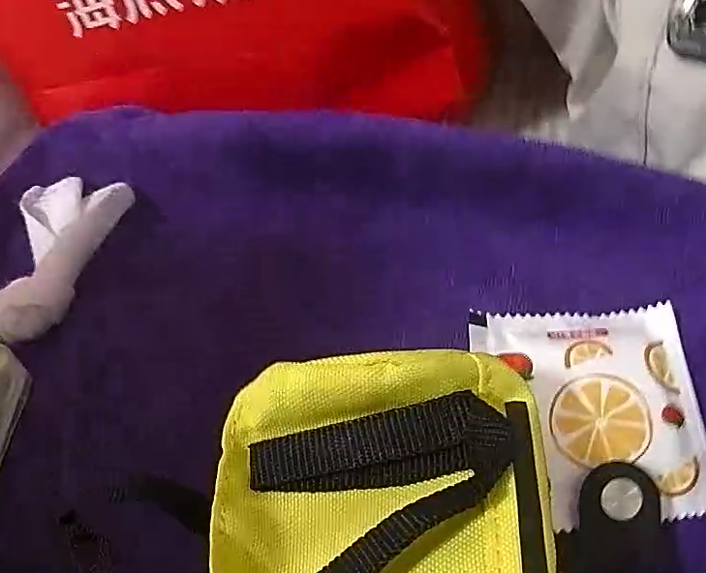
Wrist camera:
the spot at [77, 286] distance from lens (m) = 0.224
farthest of the spot at [338, 497] and the spot at [75, 42] = spot at [75, 42]
Euclidean distance the spot at [338, 497] to the spot at [75, 42] (m) = 0.235
camera range to the spot at [353, 402] (m) = 0.128
closer to viewer the spot at [469, 242] vs the spot at [189, 217] = spot at [469, 242]
range to the spot at [344, 50] (m) = 0.213
